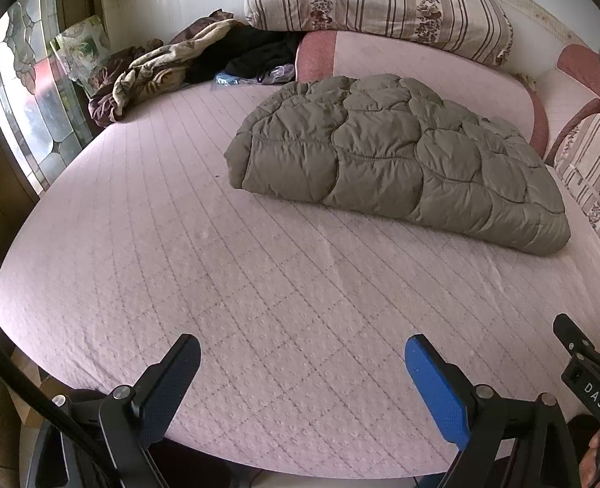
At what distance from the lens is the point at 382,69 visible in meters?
0.53

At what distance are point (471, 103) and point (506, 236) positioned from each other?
1.619ft

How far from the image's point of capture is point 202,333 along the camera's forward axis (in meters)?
0.22

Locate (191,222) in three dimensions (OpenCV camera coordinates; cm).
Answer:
(-13.8, -3.0, 31.1)

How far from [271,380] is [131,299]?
0.18 metres

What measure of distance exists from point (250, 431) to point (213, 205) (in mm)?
270

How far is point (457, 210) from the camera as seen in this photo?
0.857ft

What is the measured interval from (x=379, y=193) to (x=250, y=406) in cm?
24.6

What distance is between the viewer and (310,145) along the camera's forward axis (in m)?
0.27

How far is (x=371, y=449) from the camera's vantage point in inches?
6.29

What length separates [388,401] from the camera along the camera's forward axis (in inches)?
7.25

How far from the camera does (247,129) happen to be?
0.29 meters

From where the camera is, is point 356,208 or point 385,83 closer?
point 356,208

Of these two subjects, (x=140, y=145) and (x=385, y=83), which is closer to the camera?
(x=385, y=83)

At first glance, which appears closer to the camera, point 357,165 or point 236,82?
point 357,165

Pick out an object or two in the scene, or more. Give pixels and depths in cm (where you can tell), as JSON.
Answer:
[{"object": "pink quilted bed", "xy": [262, 285], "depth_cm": 25.6}, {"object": "stained-glass window", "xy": [30, 107]}, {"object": "olive-green quilted puffer coat", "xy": [393, 162], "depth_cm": 26.2}]

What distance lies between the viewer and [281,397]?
7.43 inches

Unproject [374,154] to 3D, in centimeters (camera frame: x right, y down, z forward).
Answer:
(8.0, -9.8, 26.3)
